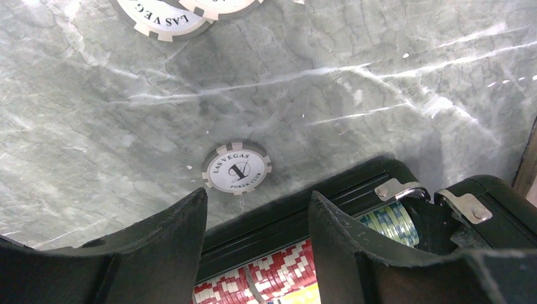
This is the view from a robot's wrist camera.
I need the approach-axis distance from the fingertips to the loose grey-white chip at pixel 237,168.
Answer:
The loose grey-white chip at pixel 237,168 is 1.4 centimetres ahead.
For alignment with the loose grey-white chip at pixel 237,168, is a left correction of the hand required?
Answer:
Yes
